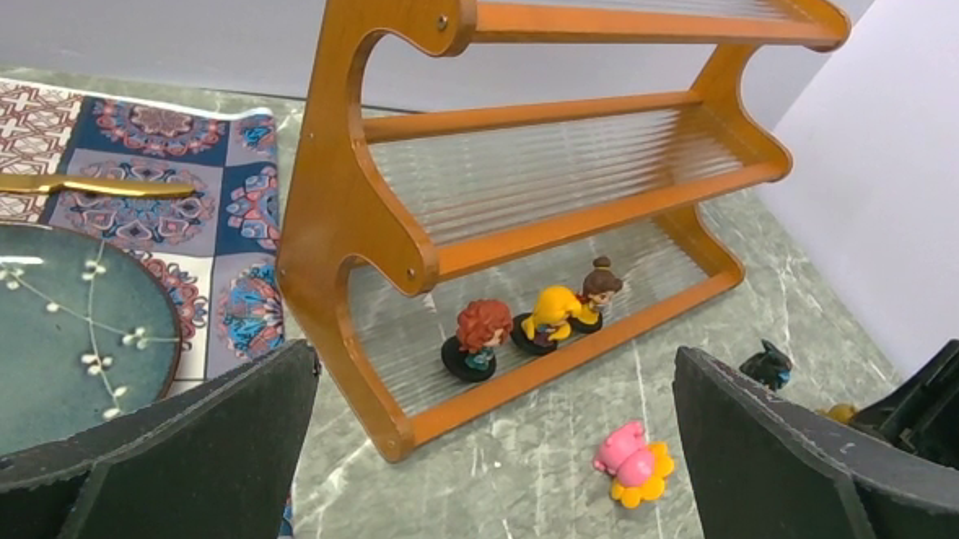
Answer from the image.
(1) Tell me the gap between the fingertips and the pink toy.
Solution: about 378 mm
